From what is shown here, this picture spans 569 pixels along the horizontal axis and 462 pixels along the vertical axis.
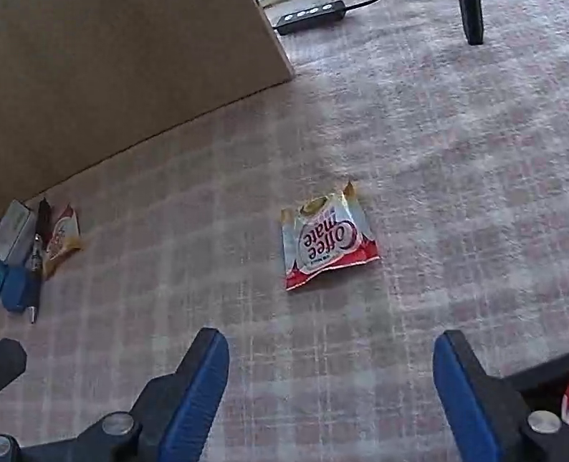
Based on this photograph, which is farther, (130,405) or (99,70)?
(99,70)

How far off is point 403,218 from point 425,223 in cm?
1.4

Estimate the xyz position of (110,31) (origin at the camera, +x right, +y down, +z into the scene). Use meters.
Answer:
(-0.142, -0.157, 0.310)

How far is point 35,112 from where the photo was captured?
1.196 feet

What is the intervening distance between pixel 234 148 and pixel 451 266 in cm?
18.8

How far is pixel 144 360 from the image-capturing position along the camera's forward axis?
289 millimetres

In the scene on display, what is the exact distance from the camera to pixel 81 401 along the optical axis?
0.30 meters

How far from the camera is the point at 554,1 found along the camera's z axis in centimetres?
27.5

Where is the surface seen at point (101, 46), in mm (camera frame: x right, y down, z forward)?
(-154, -149, 320)

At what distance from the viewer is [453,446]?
18.8cm

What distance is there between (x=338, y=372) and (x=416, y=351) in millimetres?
44

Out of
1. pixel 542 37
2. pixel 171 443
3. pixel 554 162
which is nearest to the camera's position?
pixel 171 443

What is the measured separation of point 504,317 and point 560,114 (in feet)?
0.45

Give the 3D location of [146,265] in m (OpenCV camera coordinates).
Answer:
(-0.105, 0.026, 0.325)

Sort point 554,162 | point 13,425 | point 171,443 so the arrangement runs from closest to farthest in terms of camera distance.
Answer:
point 171,443
point 554,162
point 13,425

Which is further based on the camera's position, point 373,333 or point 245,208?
point 245,208

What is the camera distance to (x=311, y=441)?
22.0cm

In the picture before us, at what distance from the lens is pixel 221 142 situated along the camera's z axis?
0.35 m

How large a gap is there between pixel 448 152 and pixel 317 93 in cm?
11.8

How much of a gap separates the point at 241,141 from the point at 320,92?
7.2cm

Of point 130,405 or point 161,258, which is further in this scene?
point 161,258

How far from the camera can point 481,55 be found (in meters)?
0.28

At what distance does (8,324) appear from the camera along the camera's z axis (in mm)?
380
